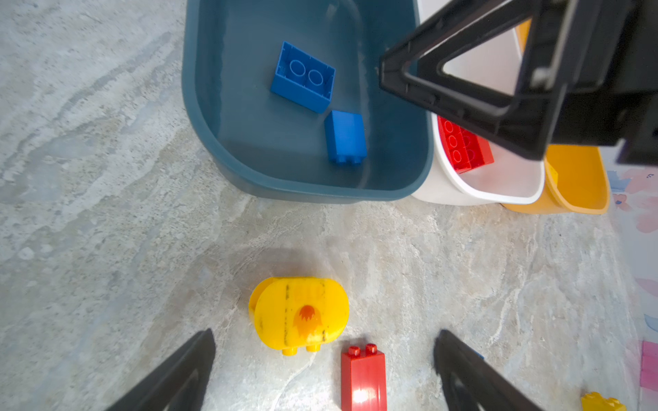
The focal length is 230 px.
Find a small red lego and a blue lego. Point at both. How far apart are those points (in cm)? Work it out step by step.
Small red lego: pixel (362, 364), depth ≈ 17.4 cm
Blue lego: pixel (302, 82), depth ≈ 19.0 cm
Difference across the image ≈ 21.2 cm
Depth difference = 19.0 − 17.4 = 1.6 cm
Straight-line distance = √(difference across the image² + depth difference²) = √(21.2² + 1.6²) = 21.3 cm
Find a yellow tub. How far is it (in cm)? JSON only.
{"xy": [576, 191], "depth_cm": 32.8}
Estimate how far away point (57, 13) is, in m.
0.147
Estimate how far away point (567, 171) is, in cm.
34.1
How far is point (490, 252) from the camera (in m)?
0.285
